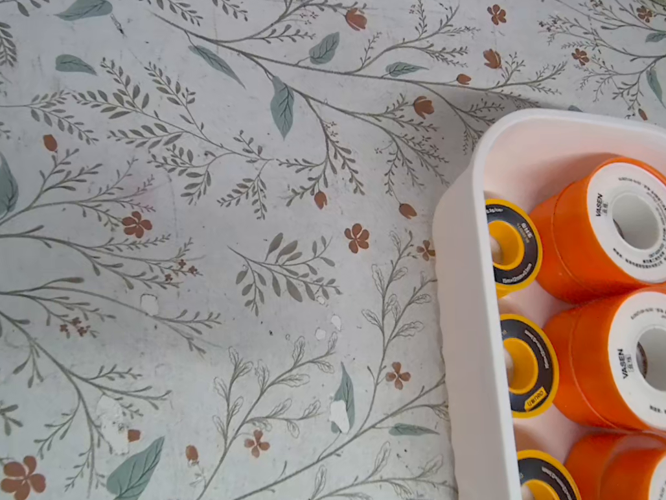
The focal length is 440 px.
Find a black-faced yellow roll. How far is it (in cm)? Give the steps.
Position in the image: (512, 231)
Edge pixels: (510, 203), (521, 288)
Span in pixels = √((521 - 510)² + (288 - 203)²) = 86 px
True span ≈ 5.0 cm
Distance = focal length · true span / span in pixels = 440 · 5.0 / 86 = 25.6 cm
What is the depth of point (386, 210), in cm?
26.8
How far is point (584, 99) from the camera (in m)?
0.320
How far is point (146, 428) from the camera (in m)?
0.214
